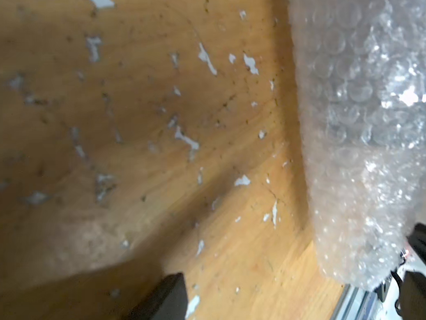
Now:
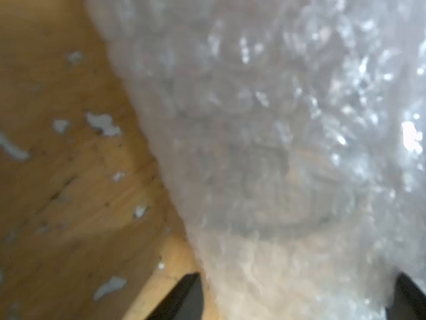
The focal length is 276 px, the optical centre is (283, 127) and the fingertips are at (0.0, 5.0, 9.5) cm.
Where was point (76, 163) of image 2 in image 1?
[236, 86]
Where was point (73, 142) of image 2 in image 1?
[236, 72]
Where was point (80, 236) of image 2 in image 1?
[233, 137]
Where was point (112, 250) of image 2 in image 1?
[245, 156]
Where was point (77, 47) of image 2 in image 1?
[244, 8]
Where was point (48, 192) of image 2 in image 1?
[222, 101]
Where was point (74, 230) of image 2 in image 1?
[231, 132]
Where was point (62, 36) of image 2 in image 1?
out of view
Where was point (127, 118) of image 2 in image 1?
[262, 63]
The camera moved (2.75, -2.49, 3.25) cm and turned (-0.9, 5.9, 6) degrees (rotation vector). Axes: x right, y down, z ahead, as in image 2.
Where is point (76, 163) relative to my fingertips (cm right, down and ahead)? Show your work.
In image 1: (236, 86)
Lens distortion: small
Without the rotation = (236, 86) rotated by (0.9, -5.9, -6) degrees = (202, 87)
Shift in x = 202 - 76 = 126 px
Pixels from centre = 202 - 283 = -81 px
Depth = (focal length × move right - pixels from centre × move ahead) / shift = (276 × 2.75 - (-81) × 3.25) / 126 = (759 - (-263.25)) / 126 = 1022.25 / 126 = 8.1 cm
Right of the camera = (x - centre x) × depth / focal length = (76 - 283) × 8.1 / 276 = -6.1 cm
Down from the camera = (y - centre y) × depth / focal length = (163 - 127) × 8.1 / 276 = 1.1 cm
From the fingertips = (right, down, depth) - fingertips = (-6.1, 1.1, 8.1) - (0.0, 5.0, 9.5) = (-6.1, -3.9, -1.4) cm
Between the fingers? no
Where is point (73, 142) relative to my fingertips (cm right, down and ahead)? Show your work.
In image 1: (236, 72)
Lens distortion: small
Without the rotation = (236, 72) rotated by (0.9, -5.9, -6) degrees = (200, 73)
Shift in x = 200 - 73 = 127 px
Pixels from centre = 200 - 283 = -83 px
Depth = (focal length × move right - pixels from centre × move ahead) / shift = (276 × 2.75 - (-83) × 3.25) / 127 = (759 - (-269.75)) / 127 = 1028.75 / 127 = 8.1 cm
Right of the camera = (x - centre x) × depth / focal length = (73 - 283) × 8.1 / 276 = -6.2 cm
Down from the camera = (y - centre y) × depth / focal length = (142 - 127) × 8.1 / 276 = 0.4 cm
From the fingertips = (right, down, depth) - fingertips = (-6.2, 0.4, 8.1) - (0.0, 5.0, 9.5) = (-6.2, -4.6, -1.4) cm
Between the fingers? no
